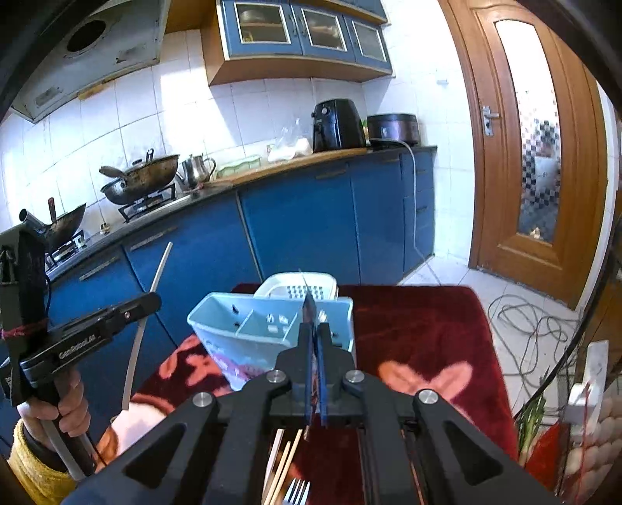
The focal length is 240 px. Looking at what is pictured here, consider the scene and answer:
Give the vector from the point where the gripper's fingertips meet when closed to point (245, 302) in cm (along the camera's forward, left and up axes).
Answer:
(16.1, 8.4, -0.5)

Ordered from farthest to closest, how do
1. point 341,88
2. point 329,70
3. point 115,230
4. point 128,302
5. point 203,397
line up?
1. point 341,88
2. point 329,70
3. point 115,230
4. point 128,302
5. point 203,397

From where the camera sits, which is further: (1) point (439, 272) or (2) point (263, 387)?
(1) point (439, 272)

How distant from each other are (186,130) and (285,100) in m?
0.58

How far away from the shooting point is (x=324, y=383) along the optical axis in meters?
0.08

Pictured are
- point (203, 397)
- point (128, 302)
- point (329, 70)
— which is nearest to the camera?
point (203, 397)

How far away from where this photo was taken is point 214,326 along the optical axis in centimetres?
29.7

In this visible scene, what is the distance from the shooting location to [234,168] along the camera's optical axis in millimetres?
1015

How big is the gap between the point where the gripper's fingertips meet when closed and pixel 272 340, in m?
0.09

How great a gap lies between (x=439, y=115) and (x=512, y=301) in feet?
3.88

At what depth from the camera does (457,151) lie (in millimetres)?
1101

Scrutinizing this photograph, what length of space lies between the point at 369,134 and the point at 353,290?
118.9cm

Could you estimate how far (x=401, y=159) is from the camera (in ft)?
3.50

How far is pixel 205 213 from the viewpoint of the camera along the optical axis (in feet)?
2.08

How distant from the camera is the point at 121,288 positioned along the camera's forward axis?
53.4 centimetres

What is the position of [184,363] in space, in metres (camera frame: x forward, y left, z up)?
(0.373, 0.236, -0.174)

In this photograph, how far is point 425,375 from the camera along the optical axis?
0.28m

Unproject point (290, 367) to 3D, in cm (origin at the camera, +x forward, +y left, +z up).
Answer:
(8.8, 0.8, -3.8)

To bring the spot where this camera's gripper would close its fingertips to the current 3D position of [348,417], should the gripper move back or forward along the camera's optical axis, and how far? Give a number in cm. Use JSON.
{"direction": "back", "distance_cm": 6.3}

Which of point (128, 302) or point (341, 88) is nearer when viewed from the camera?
point (128, 302)

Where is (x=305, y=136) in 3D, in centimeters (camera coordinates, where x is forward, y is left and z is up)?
(101.9, 3.0, 64.2)

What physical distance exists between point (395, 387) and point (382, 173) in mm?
987

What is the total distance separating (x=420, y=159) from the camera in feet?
3.83

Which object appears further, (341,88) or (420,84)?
(341,88)

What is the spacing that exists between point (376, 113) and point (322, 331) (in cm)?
178.9

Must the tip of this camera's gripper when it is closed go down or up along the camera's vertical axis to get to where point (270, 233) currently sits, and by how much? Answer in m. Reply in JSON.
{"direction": "up", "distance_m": 0.157}

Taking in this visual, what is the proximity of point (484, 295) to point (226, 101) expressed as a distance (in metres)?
1.77
